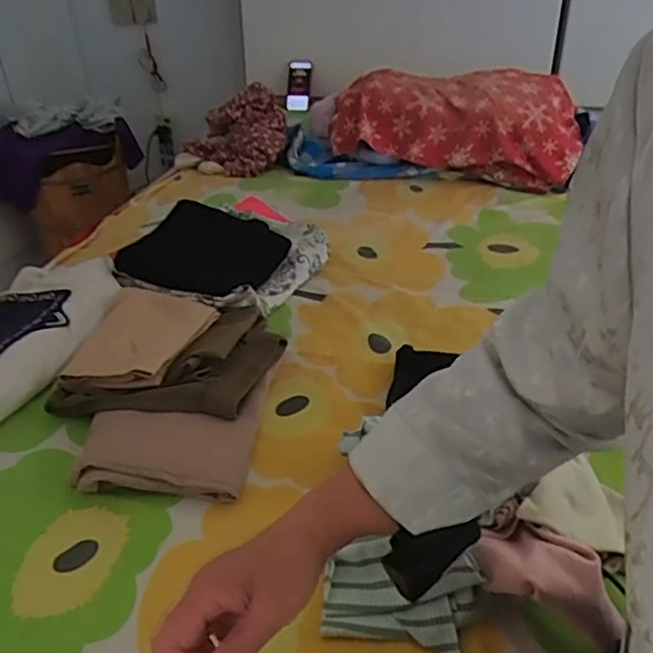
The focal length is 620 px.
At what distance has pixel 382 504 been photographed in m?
0.41

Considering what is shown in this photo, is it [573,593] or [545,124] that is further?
[545,124]

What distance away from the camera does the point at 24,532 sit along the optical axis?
69.1 centimetres

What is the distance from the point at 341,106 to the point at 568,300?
4.361 ft

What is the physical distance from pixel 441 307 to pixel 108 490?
601mm

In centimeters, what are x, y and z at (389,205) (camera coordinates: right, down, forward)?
(14.5, -27.7, 142.5)

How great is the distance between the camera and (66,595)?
2.028 feet

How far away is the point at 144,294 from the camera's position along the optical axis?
1.02 m

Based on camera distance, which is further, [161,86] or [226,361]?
[161,86]

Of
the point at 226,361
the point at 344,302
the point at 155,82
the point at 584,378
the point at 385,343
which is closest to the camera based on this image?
the point at 584,378

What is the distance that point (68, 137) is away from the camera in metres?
1.96

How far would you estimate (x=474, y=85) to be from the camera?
4.929 ft

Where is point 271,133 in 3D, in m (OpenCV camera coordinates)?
(-0.143, -0.499, 1.608)

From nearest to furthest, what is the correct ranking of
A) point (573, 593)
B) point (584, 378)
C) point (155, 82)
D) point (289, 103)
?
point (584, 378)
point (573, 593)
point (289, 103)
point (155, 82)

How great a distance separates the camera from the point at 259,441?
781 mm

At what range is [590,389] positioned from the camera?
1.112 feet

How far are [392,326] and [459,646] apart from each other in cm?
52.9

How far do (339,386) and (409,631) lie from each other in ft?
1.23

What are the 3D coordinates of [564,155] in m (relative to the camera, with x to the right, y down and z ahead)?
(0.552, -0.397, 1.440)

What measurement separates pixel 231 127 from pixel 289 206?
0.36 metres

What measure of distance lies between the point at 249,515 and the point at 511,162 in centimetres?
109.3

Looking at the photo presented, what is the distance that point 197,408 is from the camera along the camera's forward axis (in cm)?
78.8

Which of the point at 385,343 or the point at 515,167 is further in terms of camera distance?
the point at 515,167
